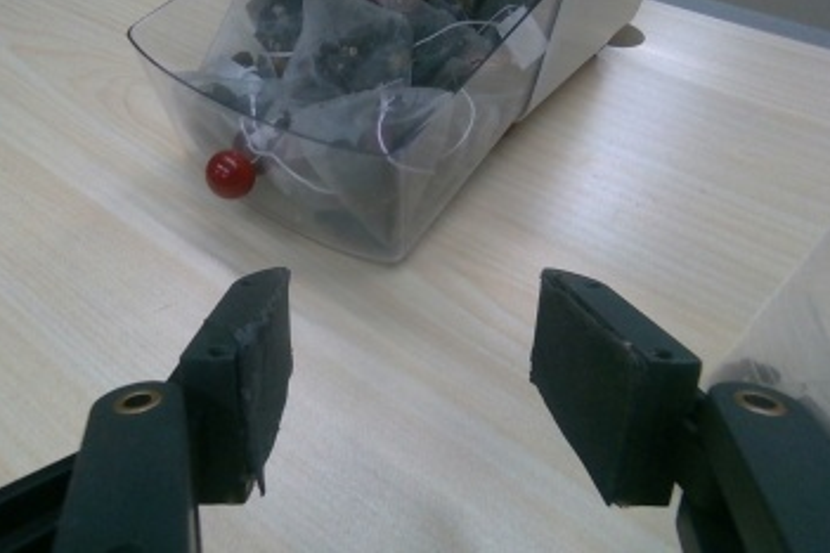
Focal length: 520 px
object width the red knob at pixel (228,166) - 0.016 m
